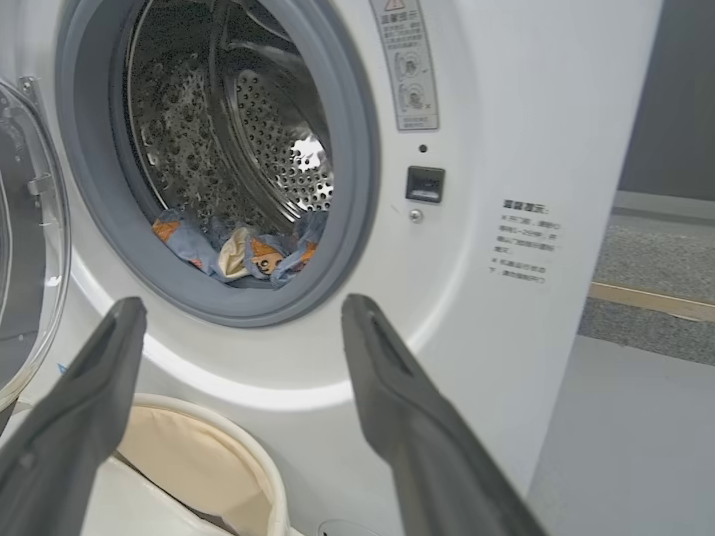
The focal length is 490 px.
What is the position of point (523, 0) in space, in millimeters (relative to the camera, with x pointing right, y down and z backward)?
(76, -126, -253)

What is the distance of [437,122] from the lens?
0.311 m

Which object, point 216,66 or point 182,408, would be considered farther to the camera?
point 216,66

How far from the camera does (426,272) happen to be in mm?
349

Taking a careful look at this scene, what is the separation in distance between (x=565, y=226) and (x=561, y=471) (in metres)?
0.564

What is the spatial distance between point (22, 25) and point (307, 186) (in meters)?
0.471

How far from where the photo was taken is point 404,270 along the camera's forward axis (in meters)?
0.358

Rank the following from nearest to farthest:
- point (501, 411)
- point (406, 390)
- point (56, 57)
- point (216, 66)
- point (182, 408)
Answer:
point (406, 390)
point (501, 411)
point (56, 57)
point (182, 408)
point (216, 66)

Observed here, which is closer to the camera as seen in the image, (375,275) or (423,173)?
(423,173)

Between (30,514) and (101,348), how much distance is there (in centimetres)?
3.3

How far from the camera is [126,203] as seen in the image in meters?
0.506

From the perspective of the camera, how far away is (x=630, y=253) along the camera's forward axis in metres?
1.057

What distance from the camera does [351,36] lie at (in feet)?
1.016

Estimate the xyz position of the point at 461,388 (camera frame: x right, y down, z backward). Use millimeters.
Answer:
(69, 83, -359)

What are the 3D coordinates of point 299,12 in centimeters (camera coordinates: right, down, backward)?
(-3.7, -16.1, -31.1)

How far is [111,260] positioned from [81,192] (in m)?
0.081

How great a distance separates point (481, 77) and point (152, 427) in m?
0.474

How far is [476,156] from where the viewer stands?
11.82 inches

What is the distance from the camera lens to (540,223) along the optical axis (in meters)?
0.293

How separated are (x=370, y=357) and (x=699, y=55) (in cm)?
124.6

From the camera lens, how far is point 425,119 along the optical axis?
313mm

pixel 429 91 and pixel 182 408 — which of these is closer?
pixel 429 91

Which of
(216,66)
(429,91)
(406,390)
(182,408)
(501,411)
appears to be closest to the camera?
(406,390)
